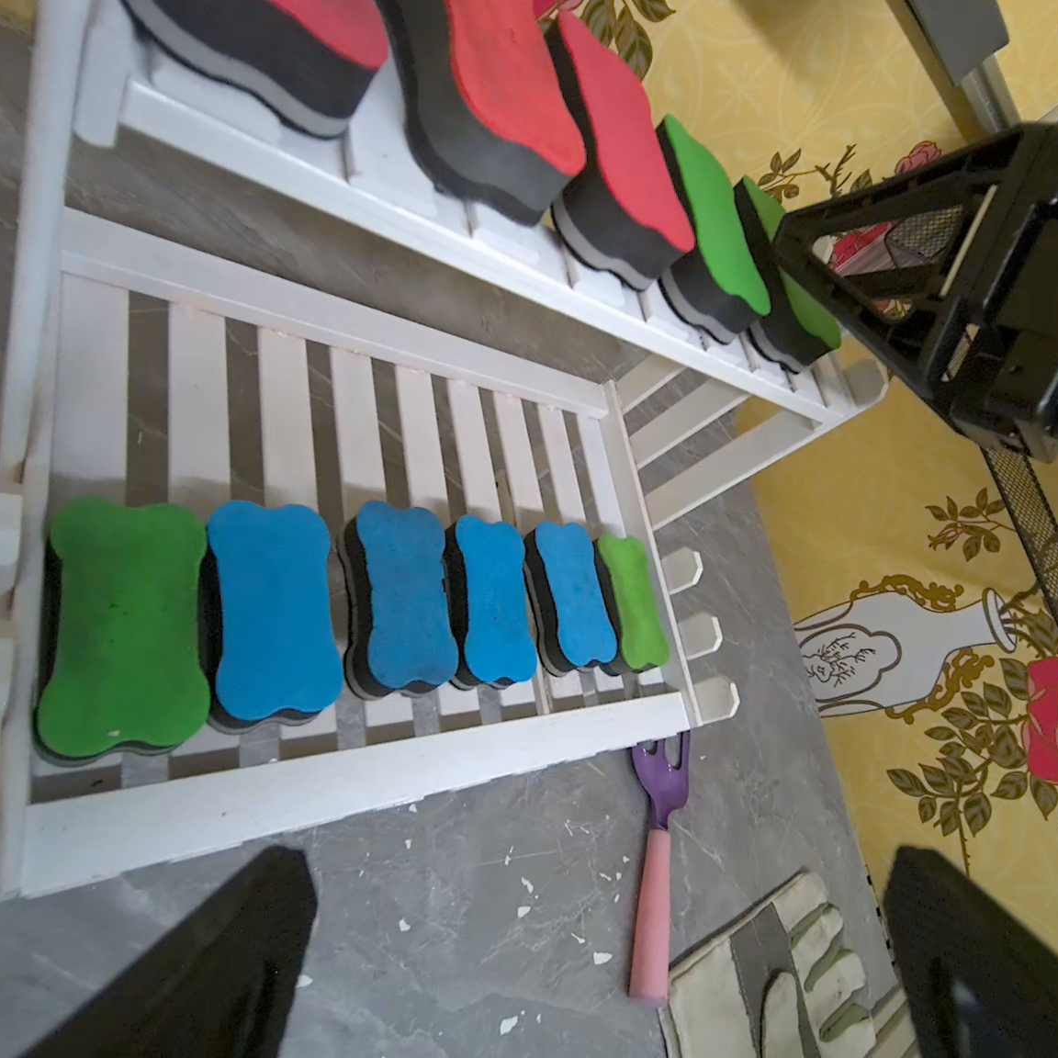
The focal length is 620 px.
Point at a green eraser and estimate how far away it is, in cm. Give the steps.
Position in the image: (123, 694)
Endpoints: (120, 746), (138, 508)
Size in pixels = √((138 - 120)² + (746 - 508)²) = 239 px
Actual size ≈ 6.6 cm
Depth = focal length × actual size / size in pixels = 620 × 6.6 / 239 = 17.1 cm
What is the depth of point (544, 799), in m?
0.429
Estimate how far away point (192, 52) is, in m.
0.101
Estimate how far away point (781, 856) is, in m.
0.580
